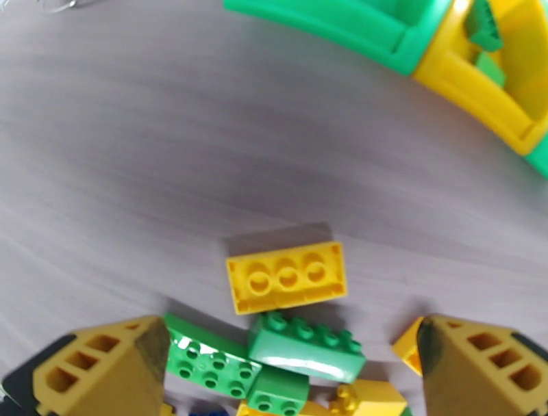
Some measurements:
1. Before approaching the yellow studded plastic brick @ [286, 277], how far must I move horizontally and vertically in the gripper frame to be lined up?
left: 0.2 cm, then down: 2.7 cm
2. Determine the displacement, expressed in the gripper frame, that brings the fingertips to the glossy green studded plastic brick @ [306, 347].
right: 0.8 cm, then down: 4.6 cm, then forward: 2.5 cm
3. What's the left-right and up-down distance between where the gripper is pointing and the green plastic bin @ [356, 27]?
right: 3.7 cm, then up: 10.7 cm
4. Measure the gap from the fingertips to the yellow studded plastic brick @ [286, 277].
about 6.7 cm
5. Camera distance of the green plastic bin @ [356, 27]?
about 13.5 cm
